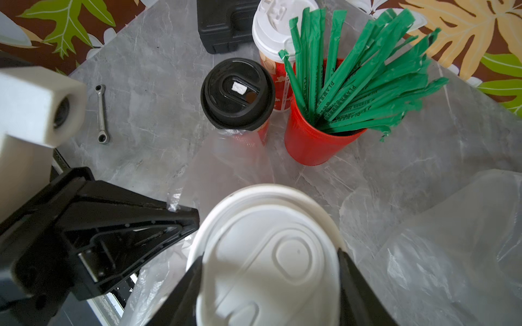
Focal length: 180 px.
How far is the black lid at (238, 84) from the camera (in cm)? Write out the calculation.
Actual size ≈ 7.6 cm
Edges: (235, 128), (240, 58)
Size in pixels = √((240 - 235)² + (128 - 58)²) = 70 px
Depth = focal length × actual size / size in pixels = 180 × 7.6 / 70 = 19.5 cm
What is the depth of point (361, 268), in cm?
32.5
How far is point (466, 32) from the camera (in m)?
0.36
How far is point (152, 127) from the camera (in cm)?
40.1
